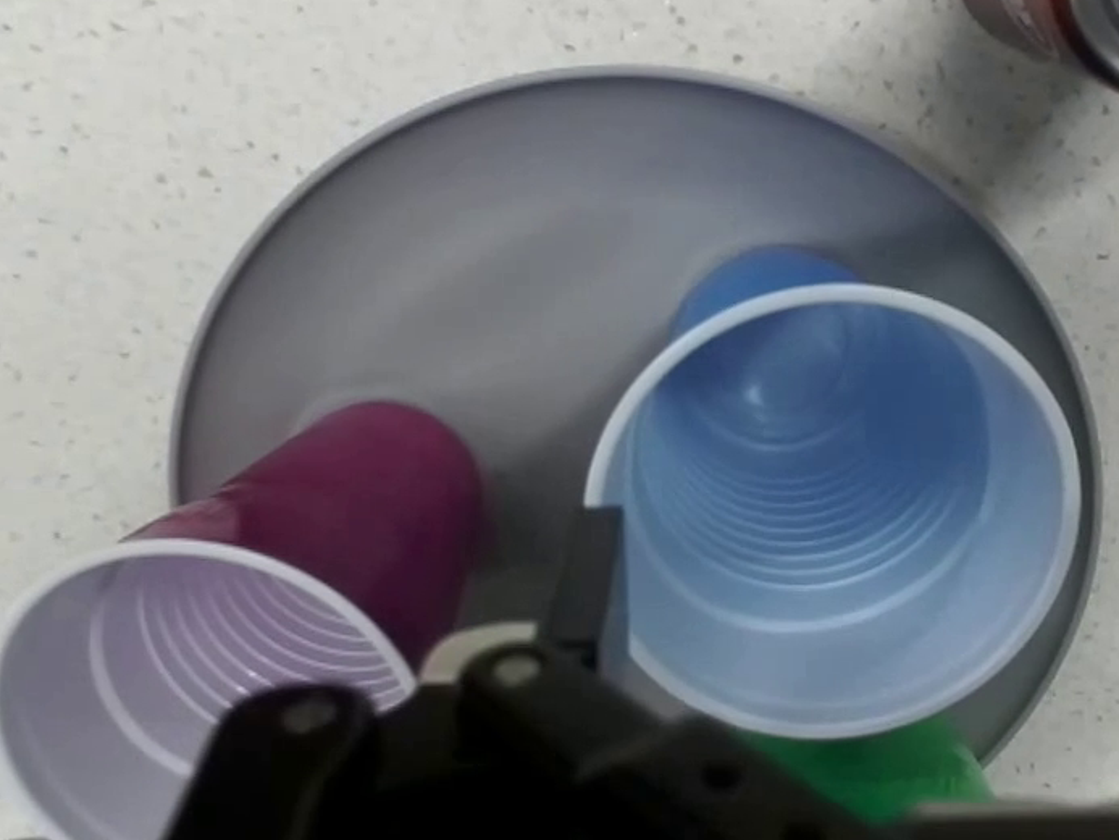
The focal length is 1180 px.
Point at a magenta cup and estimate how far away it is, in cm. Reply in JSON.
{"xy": [254, 559], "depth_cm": 22.3}
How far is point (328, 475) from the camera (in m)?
0.278
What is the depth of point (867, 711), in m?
0.235
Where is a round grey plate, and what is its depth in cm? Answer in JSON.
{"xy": [470, 268], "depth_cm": 32.2}
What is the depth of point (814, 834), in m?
0.084
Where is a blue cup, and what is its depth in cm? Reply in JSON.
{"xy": [835, 454], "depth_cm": 32.0}
